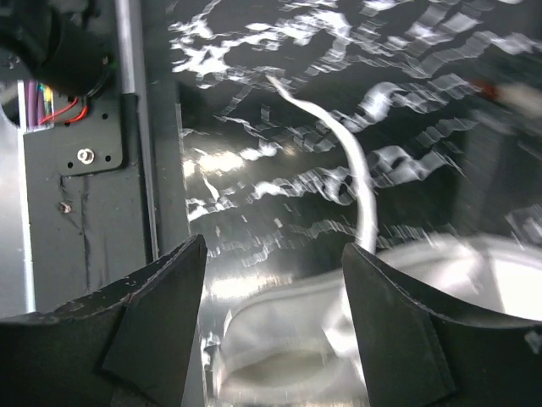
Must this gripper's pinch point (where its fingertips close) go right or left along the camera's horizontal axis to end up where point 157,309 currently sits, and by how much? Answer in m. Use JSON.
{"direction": "left", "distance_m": 0.031}

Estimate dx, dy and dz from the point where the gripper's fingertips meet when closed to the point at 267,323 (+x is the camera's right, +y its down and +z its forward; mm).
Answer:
(-3, 65, 91)

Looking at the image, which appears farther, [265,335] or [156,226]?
[156,226]

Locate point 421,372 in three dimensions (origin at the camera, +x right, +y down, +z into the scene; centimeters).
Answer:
(3.1, 3.5, 7.0)

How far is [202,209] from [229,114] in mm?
88

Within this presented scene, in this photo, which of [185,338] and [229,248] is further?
[229,248]

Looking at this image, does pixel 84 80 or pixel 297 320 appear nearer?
pixel 297 320

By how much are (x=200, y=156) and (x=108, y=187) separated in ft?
0.306

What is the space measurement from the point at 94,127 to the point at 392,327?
0.316 metres

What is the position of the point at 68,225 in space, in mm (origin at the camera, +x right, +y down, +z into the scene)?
(-196, 17, 312)

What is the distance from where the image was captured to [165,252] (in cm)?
30.5

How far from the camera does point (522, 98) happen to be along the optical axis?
10.11 inches

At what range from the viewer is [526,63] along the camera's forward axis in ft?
0.845

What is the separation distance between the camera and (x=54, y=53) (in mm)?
248

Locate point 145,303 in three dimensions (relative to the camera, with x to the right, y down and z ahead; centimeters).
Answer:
(-3.3, 2.5, 8.5)

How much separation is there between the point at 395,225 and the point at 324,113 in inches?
4.35

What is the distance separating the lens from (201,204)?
0.971 feet

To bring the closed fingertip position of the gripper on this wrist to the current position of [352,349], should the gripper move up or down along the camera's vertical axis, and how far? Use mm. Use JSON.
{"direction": "down", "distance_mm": 67}

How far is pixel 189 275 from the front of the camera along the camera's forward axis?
0.126 meters

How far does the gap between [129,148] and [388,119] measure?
0.760ft

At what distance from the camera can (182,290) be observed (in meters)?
0.117

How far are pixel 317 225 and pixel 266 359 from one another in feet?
0.362

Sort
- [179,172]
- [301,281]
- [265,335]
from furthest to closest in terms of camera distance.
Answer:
[179,172] → [301,281] → [265,335]

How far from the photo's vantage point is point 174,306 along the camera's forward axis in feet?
0.357

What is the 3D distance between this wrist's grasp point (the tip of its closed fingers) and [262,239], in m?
0.137

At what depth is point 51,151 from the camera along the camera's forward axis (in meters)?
0.319

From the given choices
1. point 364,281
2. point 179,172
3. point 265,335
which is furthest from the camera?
point 179,172
